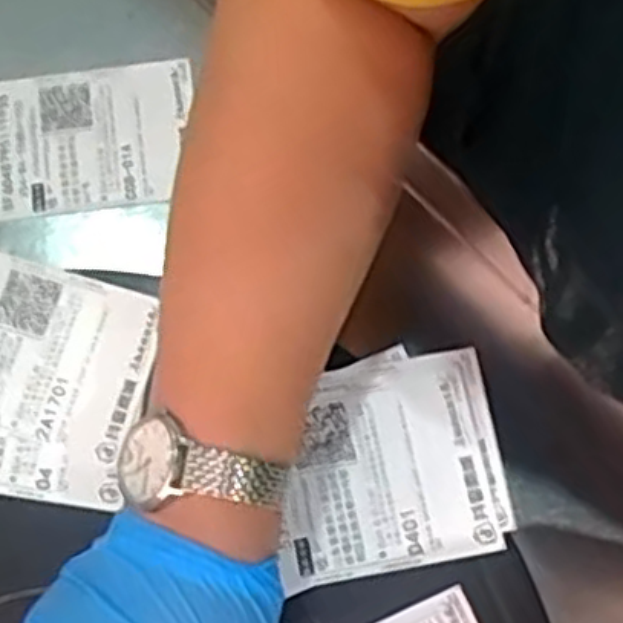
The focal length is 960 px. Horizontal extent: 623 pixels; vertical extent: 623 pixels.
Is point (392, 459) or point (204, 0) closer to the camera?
point (392, 459)

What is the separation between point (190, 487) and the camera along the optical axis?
29.7cm

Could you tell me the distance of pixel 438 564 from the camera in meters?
0.38

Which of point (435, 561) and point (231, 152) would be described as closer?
point (231, 152)

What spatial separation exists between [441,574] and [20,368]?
0.20m

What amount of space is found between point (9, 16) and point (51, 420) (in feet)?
0.73

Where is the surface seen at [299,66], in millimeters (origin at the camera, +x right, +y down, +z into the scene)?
(-4, -82, 321)

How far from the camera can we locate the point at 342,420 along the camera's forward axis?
399mm

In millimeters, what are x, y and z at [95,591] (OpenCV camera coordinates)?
(-67, 88, 294)

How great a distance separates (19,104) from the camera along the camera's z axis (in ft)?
1.54

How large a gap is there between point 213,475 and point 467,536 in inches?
5.30

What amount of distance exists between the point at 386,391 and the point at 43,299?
0.507ft

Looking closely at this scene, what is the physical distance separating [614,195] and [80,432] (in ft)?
0.80

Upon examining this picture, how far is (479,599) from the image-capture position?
0.38m

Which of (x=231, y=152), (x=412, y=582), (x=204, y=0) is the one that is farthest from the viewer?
(x=204, y=0)

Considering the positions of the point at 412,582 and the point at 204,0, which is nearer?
the point at 412,582

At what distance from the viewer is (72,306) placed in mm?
413

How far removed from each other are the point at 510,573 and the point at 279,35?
224mm

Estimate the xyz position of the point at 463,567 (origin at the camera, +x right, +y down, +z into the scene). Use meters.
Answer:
(0.060, 0.102, 0.384)

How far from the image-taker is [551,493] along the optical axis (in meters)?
0.41

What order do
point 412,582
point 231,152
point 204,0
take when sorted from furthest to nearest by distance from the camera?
point 204,0
point 412,582
point 231,152

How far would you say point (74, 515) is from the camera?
386 millimetres

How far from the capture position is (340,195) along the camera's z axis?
0.32 metres
